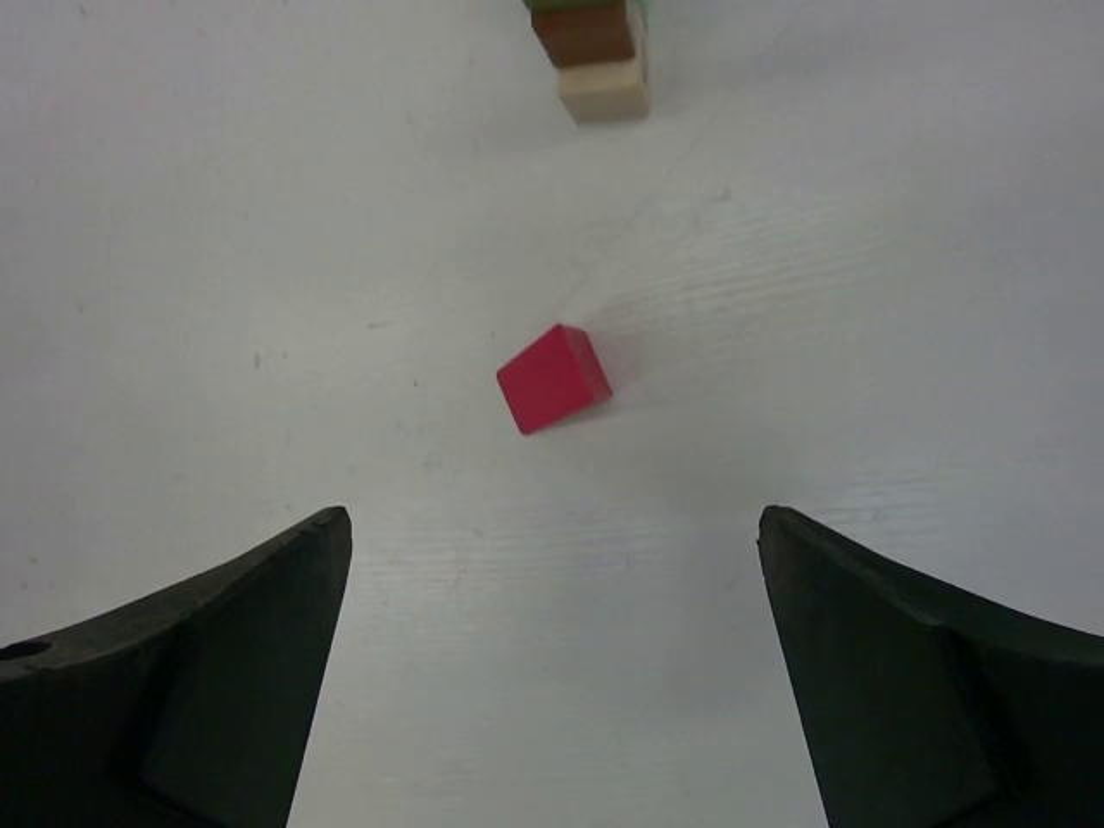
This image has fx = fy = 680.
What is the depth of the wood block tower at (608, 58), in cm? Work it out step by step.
Actual span ≈ 3.1 cm
Endpoints: (552, 62), (645, 57)
Span in pixels = sqrt((645 - 552)^2 + (62 - 57)^2) = 93 px
Distance = focal length * actual span / span in pixels = 680 * 3.1 / 93 = 22.7 cm
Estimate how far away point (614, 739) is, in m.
0.277
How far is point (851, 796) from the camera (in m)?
0.103
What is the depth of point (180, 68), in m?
0.302
